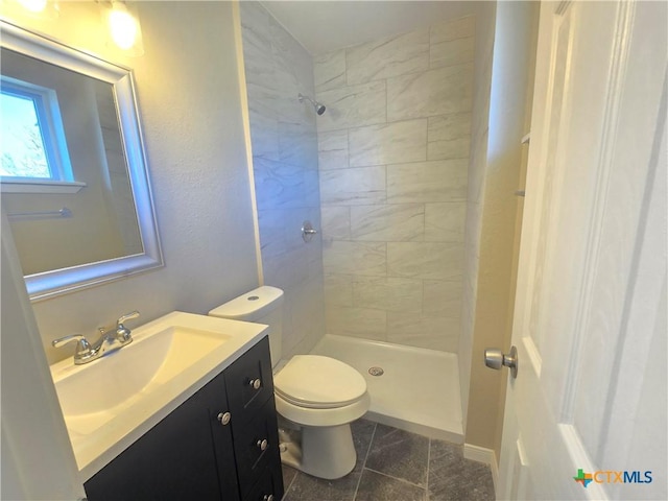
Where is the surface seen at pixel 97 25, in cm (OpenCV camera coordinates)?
(-76, -72, 91)

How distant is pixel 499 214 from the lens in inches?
46.9

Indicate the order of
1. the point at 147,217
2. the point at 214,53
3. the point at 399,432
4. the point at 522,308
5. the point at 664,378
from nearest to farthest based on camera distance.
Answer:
the point at 664,378, the point at 522,308, the point at 147,217, the point at 214,53, the point at 399,432

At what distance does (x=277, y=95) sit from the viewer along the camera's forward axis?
1734 mm

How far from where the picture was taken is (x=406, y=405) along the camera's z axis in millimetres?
1783

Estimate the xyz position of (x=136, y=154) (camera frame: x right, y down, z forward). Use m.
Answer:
(-0.71, -0.34, 1.01)

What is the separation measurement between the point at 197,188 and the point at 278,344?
85 cm

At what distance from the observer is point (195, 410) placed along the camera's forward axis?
0.75 m

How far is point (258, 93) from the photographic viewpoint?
157cm

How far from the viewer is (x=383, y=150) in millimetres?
2102

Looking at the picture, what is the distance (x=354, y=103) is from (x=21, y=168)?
1.90 metres

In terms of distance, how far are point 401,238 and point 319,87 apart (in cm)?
133

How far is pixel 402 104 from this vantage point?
1994mm

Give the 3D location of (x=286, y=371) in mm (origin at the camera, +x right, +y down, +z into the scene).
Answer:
(-242, 615, 1436)

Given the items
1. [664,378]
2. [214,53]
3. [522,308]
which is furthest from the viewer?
[214,53]

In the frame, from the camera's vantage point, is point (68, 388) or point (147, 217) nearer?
point (68, 388)

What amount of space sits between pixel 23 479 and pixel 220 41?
1659 mm

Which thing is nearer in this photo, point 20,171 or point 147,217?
point 20,171

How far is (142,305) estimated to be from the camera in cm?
105

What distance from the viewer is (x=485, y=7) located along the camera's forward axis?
1390 mm

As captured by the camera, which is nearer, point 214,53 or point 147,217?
point 147,217

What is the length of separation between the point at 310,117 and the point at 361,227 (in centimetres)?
93

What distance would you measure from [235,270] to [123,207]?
1.94 ft
